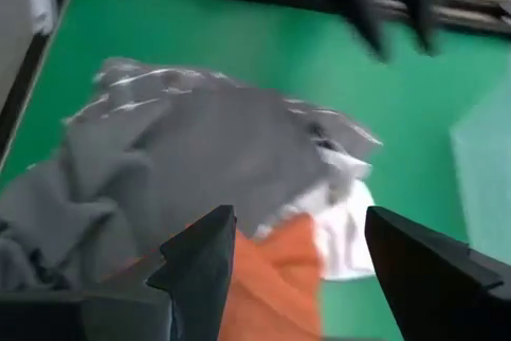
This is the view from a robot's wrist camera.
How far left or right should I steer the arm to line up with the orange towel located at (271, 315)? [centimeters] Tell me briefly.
Should be 1.3cm to the left.
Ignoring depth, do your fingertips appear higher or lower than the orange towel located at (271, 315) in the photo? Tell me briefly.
In the photo, the fingertips appear higher than the orange towel located at (271, 315).
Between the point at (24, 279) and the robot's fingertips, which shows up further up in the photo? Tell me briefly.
The robot's fingertips are further up in the photo.
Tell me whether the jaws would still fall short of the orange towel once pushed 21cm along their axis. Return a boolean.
False
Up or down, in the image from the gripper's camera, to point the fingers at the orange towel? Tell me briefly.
Should be down.
